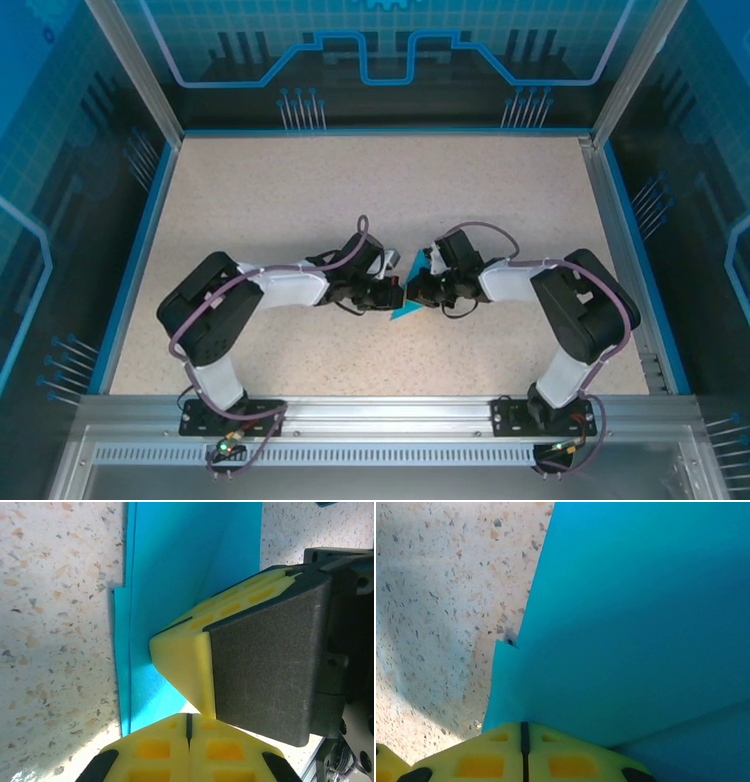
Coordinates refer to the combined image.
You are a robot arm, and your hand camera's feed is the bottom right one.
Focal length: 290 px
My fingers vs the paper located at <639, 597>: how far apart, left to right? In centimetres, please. That's 2.3 centimetres to the right.
